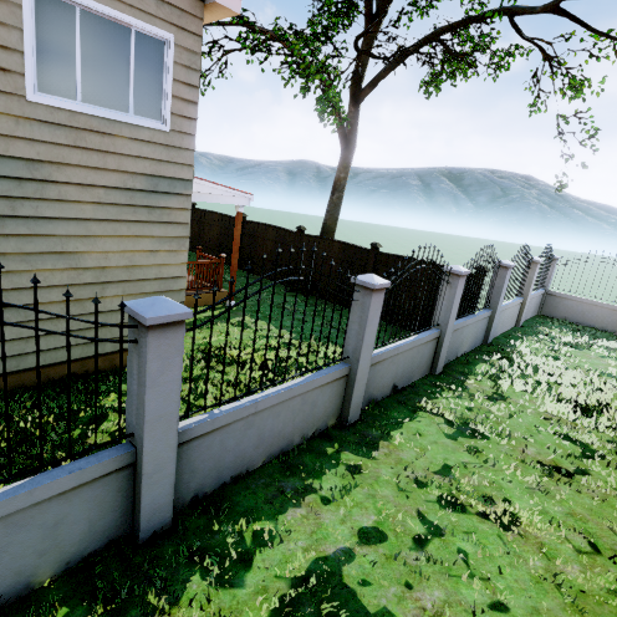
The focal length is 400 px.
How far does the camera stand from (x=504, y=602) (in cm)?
389

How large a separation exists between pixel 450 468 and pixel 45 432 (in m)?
5.42

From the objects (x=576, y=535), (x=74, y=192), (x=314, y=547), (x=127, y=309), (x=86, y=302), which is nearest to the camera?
(x=127, y=309)

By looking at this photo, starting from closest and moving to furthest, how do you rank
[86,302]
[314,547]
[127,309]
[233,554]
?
[127,309] → [233,554] → [314,547] → [86,302]

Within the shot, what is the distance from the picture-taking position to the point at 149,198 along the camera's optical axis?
21.1 feet

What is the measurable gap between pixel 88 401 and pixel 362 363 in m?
4.08

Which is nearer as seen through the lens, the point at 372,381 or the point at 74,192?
the point at 74,192

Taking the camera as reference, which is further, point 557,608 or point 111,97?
point 111,97

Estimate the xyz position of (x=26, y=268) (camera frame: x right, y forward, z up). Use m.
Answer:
(-3.95, 5.42, 0.57)

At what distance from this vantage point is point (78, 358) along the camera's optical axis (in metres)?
6.39

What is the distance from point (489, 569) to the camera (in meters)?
4.22

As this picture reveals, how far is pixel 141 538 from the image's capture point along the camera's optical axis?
3810 millimetres

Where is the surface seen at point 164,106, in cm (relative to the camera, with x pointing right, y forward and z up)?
(-230, 619, 323)

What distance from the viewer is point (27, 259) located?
17.7 ft

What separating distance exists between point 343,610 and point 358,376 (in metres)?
3.12

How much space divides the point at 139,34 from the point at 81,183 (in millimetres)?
2356

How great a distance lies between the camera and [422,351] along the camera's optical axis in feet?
26.8

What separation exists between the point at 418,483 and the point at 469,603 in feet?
5.15

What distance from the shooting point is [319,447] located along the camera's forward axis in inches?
225

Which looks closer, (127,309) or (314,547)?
(127,309)

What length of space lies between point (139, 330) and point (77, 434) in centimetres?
281

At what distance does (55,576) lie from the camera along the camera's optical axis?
3.38 metres

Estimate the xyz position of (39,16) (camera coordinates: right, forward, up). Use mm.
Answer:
(-3363, 4753, 3642)
